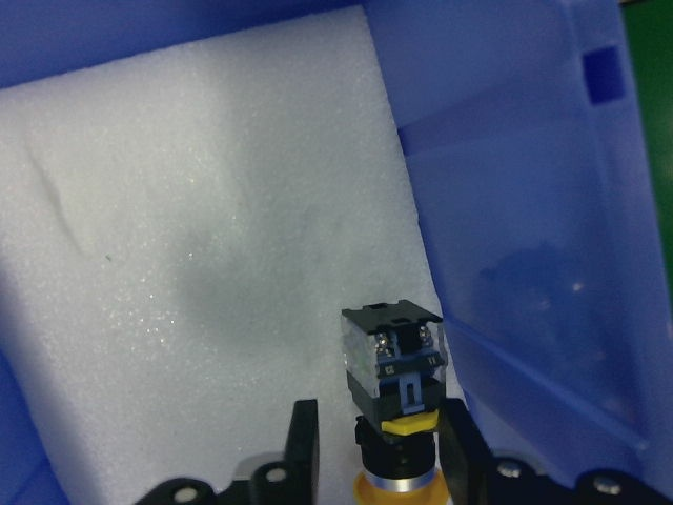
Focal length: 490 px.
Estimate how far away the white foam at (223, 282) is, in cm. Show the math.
Actual size ≈ 16.3 cm
Opposite edges: (13, 330), (419, 238)
Size in the image = √((419 - 13)² + (330 - 238)²) = 416 px
Distance from the camera = focal length · actual size / size in the image = 490 · 16.3 / 416 = 19.2 cm
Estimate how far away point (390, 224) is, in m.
0.21
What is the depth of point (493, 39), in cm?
11.9
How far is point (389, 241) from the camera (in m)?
0.21
